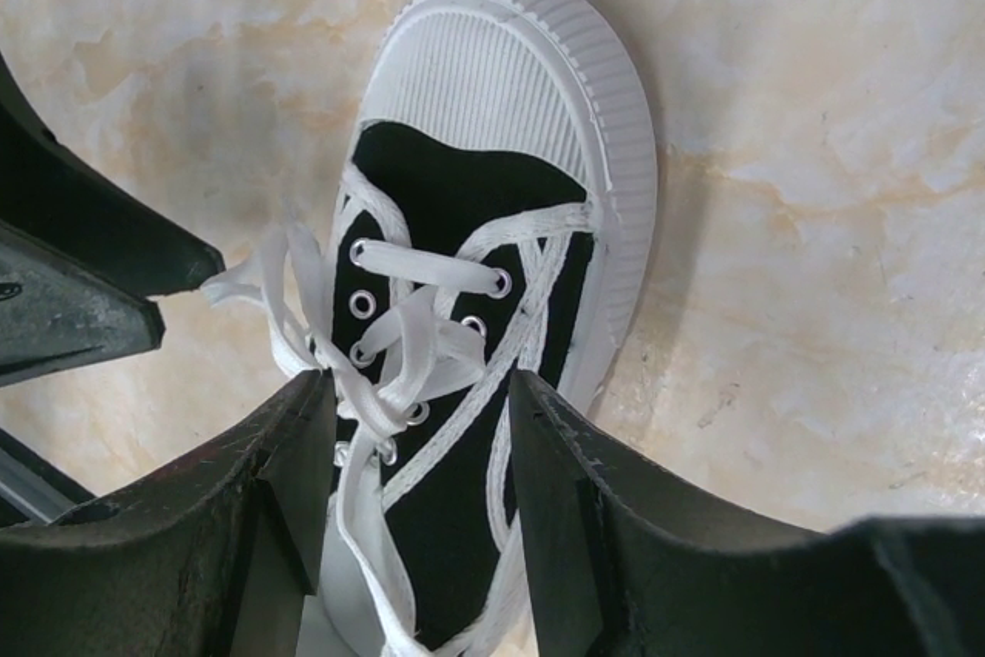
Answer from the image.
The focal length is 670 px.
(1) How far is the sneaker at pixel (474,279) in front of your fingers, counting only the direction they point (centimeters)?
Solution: Around 4.0 cm
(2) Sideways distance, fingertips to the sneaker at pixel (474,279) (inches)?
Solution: Right by 0.6 in
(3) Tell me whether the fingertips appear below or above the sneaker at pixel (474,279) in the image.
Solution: Below
